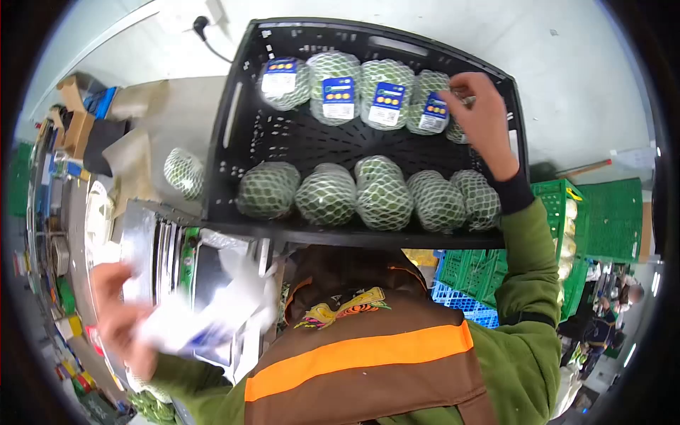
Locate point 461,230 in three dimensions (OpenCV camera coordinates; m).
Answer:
(0.259, 0.052, 0.403)

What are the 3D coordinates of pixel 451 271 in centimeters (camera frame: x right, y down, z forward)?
(69.2, 40.5, 115.9)

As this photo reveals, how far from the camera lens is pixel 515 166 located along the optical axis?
22.2 cm

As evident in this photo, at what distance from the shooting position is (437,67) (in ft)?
1.246

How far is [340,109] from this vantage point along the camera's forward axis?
0.415 metres

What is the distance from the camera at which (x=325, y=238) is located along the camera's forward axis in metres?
0.294

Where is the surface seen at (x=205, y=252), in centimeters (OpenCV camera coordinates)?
(-35.2, 12.5, 49.0)

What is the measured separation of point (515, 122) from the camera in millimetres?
338

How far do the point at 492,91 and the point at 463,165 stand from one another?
35.9cm

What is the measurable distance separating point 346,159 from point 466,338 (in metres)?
0.449

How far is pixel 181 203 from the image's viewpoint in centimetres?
56.9

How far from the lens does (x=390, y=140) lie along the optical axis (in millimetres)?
529

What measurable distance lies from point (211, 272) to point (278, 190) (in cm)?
33.8

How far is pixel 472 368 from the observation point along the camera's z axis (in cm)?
12.4

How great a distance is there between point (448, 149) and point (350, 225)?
364 millimetres

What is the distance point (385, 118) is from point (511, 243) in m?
0.346

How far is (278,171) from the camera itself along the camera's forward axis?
14.93 inches
